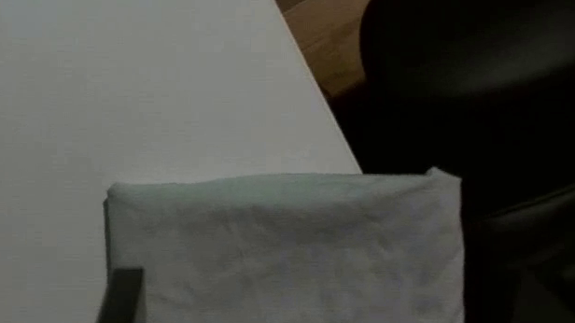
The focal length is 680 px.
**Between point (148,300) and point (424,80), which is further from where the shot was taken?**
point (424,80)

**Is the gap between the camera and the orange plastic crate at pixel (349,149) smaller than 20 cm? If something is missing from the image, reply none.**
none

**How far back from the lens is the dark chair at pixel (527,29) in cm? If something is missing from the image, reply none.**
42.9

